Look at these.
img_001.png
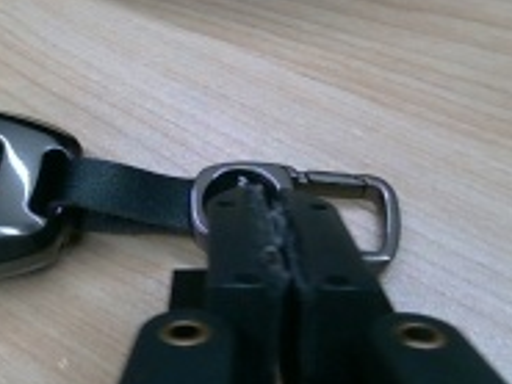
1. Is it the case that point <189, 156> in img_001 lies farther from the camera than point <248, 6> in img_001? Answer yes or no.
no
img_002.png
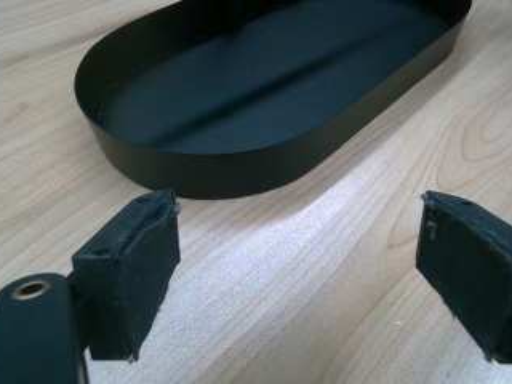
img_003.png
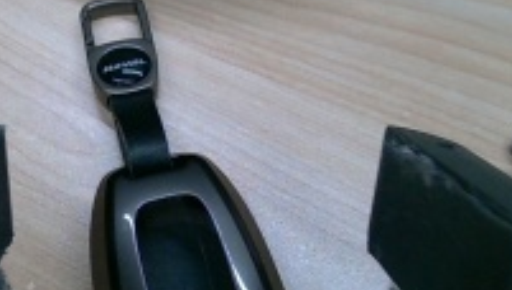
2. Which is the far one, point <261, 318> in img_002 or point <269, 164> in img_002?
point <269, 164> in img_002
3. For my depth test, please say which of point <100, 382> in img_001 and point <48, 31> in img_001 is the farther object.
point <48, 31> in img_001
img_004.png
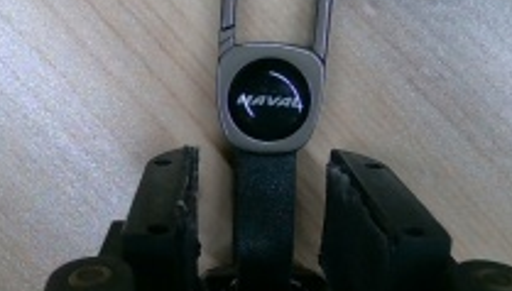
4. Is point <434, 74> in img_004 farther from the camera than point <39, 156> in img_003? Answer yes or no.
no
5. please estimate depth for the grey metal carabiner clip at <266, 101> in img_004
about 3.5 inches
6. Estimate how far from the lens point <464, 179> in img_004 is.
about 4.6 inches
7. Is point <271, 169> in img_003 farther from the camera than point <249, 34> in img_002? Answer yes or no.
no
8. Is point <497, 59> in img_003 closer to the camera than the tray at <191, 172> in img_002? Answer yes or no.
no
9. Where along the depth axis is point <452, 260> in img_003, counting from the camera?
about 3.4 inches
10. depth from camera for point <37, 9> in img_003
about 6.9 inches
